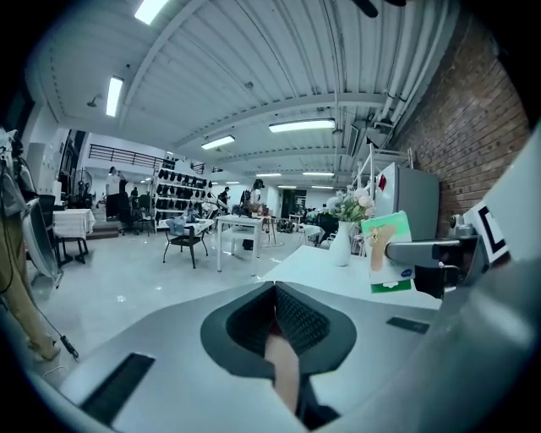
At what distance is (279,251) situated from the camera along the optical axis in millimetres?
2845

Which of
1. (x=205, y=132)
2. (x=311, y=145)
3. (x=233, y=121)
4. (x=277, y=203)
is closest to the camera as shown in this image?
(x=233, y=121)

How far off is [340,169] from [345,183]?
521mm

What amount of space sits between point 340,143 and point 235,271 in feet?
12.470

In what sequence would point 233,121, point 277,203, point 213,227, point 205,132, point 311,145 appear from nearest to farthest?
point 233,121 < point 205,132 < point 311,145 < point 213,227 < point 277,203

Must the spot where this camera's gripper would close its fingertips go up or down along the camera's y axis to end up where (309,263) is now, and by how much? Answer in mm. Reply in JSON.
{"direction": "down", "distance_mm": 154}

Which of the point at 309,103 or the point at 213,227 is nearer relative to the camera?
the point at 309,103

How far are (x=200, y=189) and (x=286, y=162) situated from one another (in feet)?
10.361

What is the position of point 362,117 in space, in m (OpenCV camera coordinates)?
(1.687, -1.916, 1.743)

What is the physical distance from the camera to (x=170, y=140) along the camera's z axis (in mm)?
3116

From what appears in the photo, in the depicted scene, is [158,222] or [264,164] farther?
[264,164]

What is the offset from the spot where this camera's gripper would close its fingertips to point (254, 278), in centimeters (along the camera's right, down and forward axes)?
(-27.1, 78.6, 154.5)

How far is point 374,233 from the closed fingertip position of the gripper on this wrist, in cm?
17.4

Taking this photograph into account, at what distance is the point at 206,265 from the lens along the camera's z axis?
1.789 meters

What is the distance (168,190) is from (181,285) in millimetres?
3210

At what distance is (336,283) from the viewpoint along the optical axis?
0.386 meters

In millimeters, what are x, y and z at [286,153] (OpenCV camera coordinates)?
(435, -2028, 3734)

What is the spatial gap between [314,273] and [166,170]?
442.7 centimetres

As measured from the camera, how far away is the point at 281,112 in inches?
82.79

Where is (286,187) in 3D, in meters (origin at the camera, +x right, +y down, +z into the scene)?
(0.528, -1.171, 4.753)

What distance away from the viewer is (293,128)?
6.704ft

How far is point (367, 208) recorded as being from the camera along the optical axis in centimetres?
45.7

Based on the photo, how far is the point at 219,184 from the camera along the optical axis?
484.3cm

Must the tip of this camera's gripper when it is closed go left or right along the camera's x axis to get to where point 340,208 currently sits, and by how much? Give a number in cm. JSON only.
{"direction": "right", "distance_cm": 27.9}

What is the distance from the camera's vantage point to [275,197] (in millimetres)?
4969

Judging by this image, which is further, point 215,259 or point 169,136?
point 169,136

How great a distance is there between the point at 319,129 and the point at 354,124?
0.865 meters
